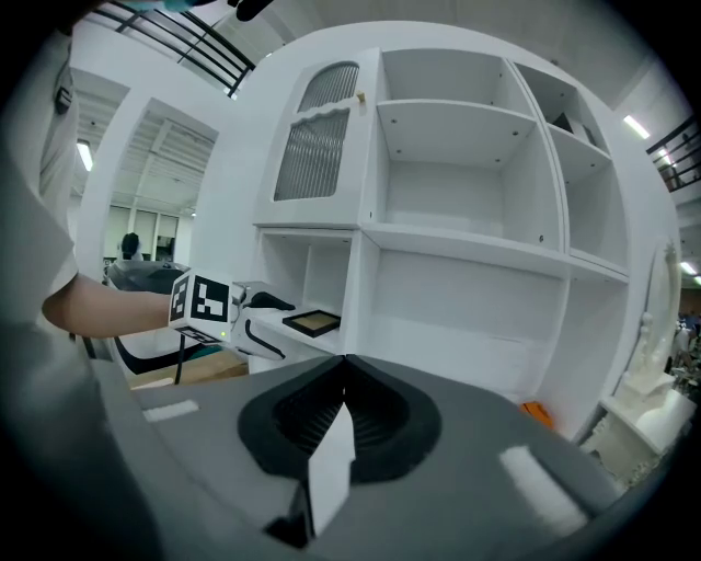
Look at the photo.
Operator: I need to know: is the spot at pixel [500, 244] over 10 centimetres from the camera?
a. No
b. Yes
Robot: b
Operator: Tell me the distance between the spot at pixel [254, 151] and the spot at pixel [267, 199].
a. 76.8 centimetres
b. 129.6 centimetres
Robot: a
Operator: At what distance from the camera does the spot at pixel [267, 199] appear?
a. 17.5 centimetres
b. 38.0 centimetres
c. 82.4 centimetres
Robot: b
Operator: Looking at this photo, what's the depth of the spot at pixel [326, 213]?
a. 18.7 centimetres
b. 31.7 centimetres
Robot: b
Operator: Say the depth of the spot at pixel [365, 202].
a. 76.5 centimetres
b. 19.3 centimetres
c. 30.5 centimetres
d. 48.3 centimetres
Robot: c
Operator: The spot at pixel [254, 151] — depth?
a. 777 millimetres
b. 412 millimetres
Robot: a
